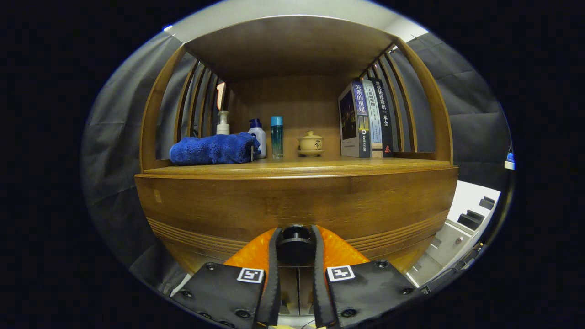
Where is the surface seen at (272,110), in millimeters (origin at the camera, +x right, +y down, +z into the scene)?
(-90, -265, 527)

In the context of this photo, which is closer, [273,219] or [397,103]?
[273,219]

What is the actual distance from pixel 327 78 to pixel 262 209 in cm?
61.3

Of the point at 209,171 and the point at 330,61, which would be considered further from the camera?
the point at 330,61

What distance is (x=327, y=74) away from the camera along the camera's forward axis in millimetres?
492

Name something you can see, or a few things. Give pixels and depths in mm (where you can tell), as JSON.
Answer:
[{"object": "countertop", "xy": [292, 167]}, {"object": "tall bottle", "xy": [276, 135], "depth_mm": 465}, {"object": "pump bottle", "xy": [222, 123], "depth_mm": 452}, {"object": "white bottle", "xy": [257, 136]}]

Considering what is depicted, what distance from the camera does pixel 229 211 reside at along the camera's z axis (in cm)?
17.7

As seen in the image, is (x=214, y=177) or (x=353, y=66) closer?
(x=214, y=177)

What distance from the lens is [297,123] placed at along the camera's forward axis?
53.5 centimetres

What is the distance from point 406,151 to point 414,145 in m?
0.042

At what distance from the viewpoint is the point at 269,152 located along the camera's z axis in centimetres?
52.1

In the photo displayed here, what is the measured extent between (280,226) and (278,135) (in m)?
0.359

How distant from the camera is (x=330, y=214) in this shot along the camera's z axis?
0.175m

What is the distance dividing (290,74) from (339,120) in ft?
0.993

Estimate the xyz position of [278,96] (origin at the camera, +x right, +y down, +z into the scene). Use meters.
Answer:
(-0.069, -0.335, 0.517)

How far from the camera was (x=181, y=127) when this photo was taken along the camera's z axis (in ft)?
0.935

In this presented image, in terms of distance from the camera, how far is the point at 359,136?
36.3 cm

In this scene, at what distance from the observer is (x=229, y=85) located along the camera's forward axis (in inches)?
19.75
